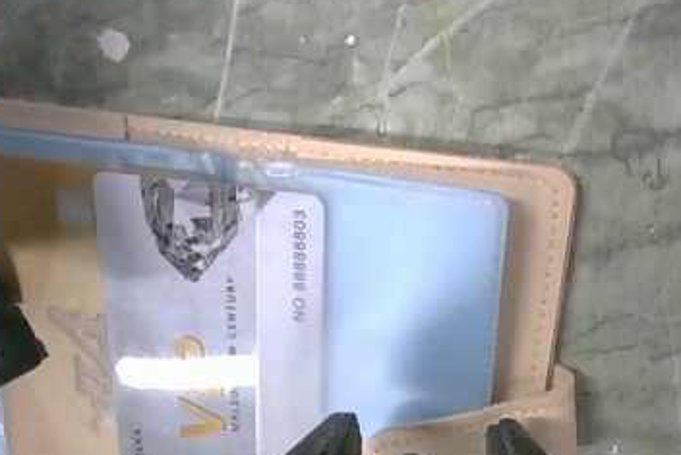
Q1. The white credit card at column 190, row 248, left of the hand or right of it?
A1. left

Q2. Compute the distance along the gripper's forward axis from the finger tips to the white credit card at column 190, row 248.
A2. 0.043 metres

